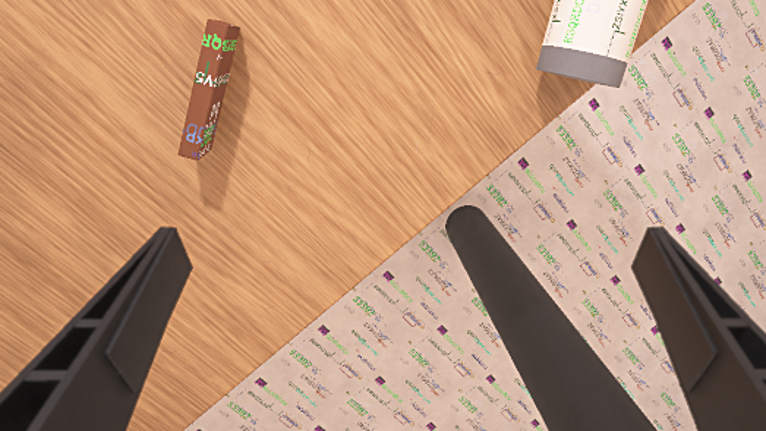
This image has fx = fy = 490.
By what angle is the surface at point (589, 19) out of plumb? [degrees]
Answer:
58
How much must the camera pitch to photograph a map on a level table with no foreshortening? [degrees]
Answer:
20
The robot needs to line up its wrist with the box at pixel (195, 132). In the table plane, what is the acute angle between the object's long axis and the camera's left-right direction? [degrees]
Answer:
73
